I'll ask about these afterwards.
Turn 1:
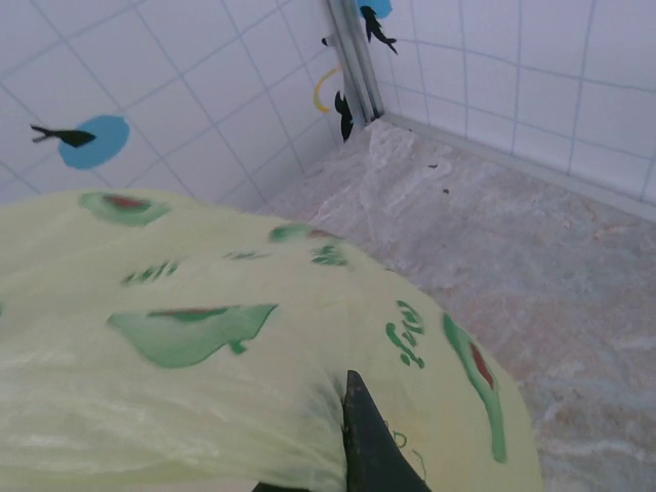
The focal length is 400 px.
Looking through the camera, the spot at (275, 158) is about 640 millimeters away.
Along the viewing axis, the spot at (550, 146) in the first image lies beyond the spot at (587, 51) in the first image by 104 millimeters.
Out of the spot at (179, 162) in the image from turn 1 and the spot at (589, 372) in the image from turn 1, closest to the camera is the spot at (589, 372) in the image from turn 1.
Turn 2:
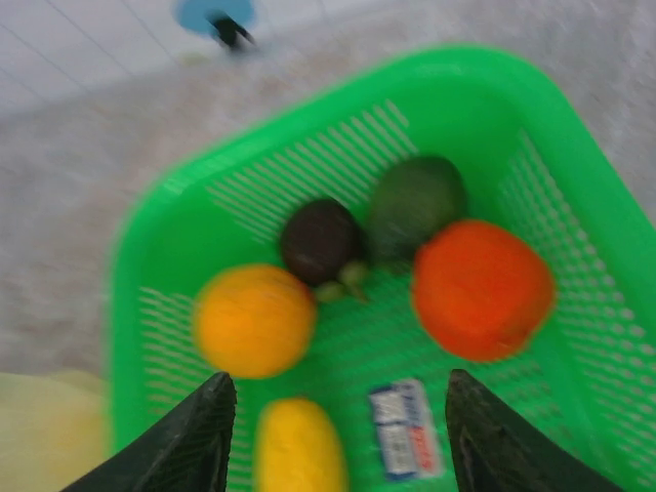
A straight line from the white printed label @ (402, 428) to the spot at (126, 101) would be 454 millimeters long.
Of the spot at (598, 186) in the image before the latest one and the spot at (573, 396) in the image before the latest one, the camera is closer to the spot at (573, 396) in the image before the latest one.
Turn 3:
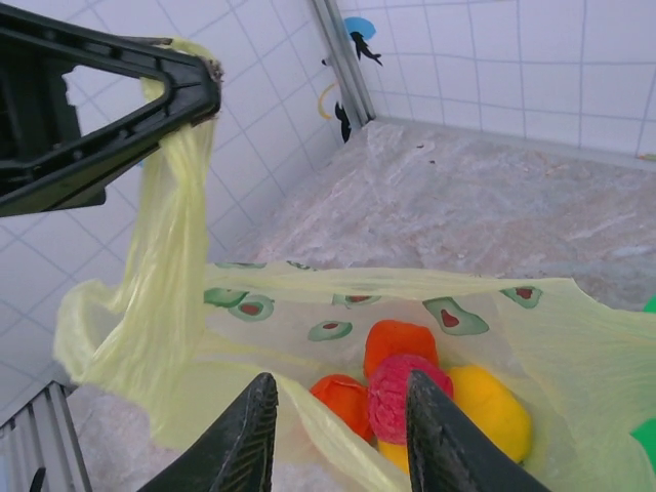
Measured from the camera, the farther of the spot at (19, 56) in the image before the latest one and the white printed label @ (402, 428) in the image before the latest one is the spot at (19, 56) in the image before the latest one.
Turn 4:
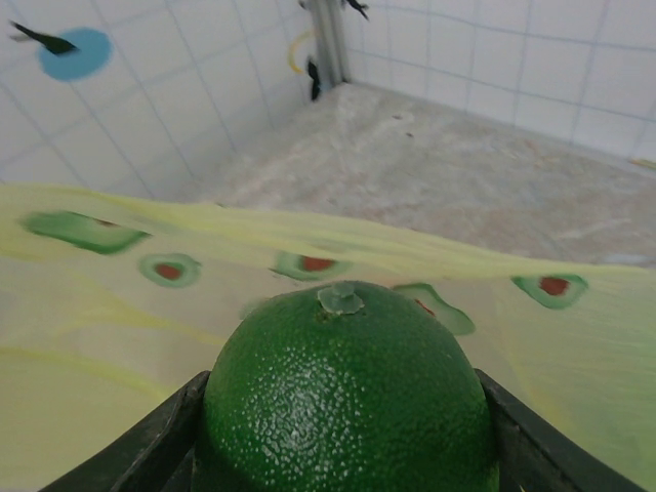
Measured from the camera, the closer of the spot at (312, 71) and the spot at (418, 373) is the spot at (418, 373).
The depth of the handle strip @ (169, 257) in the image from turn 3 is 138 millimeters.
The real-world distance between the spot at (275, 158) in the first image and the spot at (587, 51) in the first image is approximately 428 millimeters.
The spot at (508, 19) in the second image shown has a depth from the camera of 318 millimeters.
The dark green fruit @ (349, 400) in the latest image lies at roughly 68 millimeters from the camera.
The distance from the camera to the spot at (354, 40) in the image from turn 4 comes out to 680 millimeters.
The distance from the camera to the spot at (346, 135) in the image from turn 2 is 239 millimeters.
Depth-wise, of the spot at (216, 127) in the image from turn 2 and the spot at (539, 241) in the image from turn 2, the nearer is the spot at (539, 241) in the image from turn 2.
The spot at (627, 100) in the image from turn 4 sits 434 millimeters from the camera.
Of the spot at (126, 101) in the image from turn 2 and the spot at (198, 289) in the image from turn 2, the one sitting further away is the spot at (126, 101) in the image from turn 2.
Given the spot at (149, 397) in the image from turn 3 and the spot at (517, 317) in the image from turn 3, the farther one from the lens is the spot at (517, 317) in the image from turn 3.
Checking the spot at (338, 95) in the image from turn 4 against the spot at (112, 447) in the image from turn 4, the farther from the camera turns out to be the spot at (338, 95) in the image from turn 4.
